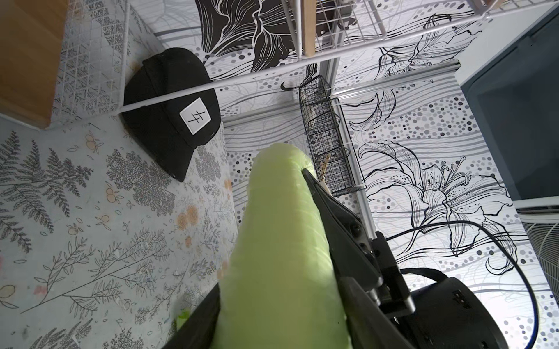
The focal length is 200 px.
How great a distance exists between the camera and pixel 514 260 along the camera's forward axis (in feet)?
2.072

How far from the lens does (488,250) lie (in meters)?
0.643

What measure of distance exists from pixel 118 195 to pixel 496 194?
1.035 meters

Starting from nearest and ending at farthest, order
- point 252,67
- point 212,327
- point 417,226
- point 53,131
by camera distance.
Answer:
point 212,327
point 53,131
point 252,67
point 417,226

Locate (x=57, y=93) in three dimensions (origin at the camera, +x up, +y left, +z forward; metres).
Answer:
(0.076, 0.225, 0.195)

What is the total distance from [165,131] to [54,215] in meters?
0.187

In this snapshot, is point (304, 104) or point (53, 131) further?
point (304, 104)

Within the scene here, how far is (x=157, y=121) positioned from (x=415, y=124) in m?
0.834

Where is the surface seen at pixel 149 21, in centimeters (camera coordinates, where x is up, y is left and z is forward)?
(28.9, 26.8, 39.1)

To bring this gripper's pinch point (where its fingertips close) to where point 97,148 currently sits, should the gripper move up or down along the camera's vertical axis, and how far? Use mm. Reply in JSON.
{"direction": "up", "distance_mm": 81}

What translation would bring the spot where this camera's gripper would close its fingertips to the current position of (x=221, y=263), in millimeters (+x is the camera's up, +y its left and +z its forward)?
(-165, 160, 417)

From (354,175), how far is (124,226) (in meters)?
0.661

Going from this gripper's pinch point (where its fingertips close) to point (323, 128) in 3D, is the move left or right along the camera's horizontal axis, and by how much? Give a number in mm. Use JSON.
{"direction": "right", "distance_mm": 151}

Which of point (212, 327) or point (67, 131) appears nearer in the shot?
point (212, 327)

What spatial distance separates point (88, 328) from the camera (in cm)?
18.5

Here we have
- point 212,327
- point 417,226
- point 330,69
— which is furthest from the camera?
point 417,226

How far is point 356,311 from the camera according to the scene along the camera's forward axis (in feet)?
0.238

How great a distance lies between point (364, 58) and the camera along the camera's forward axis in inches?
24.59

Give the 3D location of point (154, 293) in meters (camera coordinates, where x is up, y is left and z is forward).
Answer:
(-0.154, 0.179, 0.272)

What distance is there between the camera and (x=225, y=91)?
638 millimetres

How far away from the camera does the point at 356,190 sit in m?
0.681

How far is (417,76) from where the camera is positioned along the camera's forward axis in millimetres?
766

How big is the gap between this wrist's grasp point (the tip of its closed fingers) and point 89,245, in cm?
22.5

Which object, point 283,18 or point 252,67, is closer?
point 283,18

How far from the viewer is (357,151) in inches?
29.54

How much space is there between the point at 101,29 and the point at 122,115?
109 millimetres

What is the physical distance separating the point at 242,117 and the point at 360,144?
0.476 m
